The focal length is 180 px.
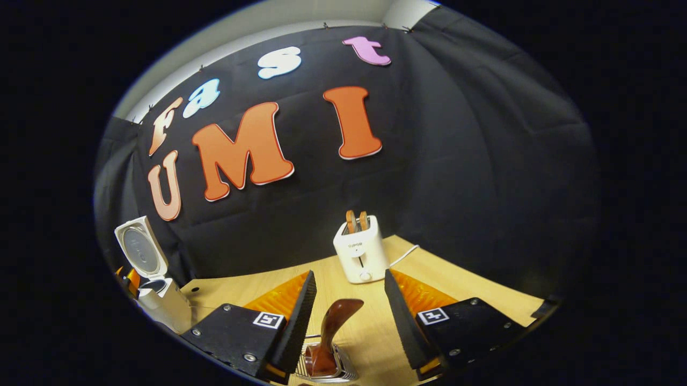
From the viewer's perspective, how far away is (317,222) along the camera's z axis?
1.921 ft

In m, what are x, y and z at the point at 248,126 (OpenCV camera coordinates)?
(-0.333, -0.276, 0.470)

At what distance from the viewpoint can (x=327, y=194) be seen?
1.875ft

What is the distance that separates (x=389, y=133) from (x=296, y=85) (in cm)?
40.2

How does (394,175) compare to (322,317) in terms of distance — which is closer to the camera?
(322,317)

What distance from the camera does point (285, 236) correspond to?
574 mm

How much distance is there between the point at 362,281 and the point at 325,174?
0.39 m

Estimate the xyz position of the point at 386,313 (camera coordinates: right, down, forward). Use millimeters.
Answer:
(87, 283, 277)

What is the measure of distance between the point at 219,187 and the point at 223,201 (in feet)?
0.20

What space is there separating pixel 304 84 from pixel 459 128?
0.59 metres

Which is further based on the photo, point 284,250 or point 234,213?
point 284,250

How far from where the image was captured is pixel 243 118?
463mm

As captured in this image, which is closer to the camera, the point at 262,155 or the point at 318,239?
the point at 262,155

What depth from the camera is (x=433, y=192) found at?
587mm

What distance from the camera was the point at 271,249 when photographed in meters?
0.57

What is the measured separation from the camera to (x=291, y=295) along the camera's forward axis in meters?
0.10

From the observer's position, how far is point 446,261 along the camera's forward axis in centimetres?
39.3

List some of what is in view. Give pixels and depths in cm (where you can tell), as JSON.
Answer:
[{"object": "wire chopstick holder", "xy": [343, 370]}, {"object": "dark wooden spoon", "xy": [335, 321], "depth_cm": 12.3}]
